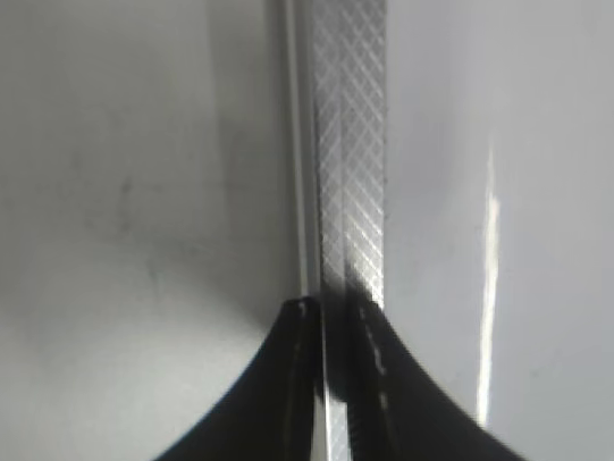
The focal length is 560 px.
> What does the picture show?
A blurry close-up of dark gripper fingers at a silver cross-hatched strip between two plain greyish surfaces.
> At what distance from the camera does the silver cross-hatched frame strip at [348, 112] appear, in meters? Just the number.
0.116
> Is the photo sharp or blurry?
Blurry
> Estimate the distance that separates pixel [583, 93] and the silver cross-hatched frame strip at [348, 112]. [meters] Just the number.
0.063
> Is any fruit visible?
No, there is no fruit.
